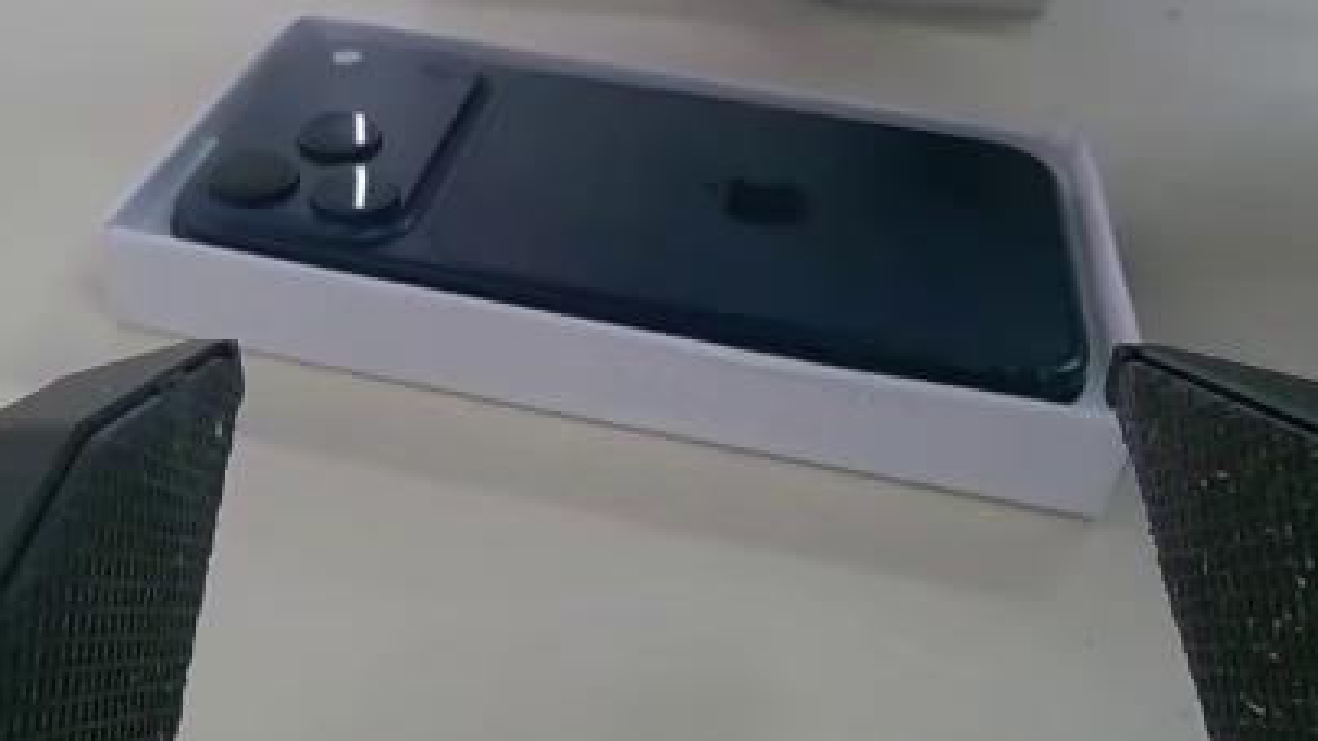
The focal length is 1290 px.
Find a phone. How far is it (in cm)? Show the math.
Pixel: (412, 161)
Edge pixels: (210, 123), (1076, 283)
Span in pixels = sqrt((1076 - 210)**2 + (283 - 123)**2) = 881 px
Actual span ~ 15.9 cm
Depth = focal length * actual span / span in pixels = 1290 * 15.9 / 881 = 23.3 cm
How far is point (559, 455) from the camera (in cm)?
21.0
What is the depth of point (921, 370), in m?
0.20
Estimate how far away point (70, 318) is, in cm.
23.2
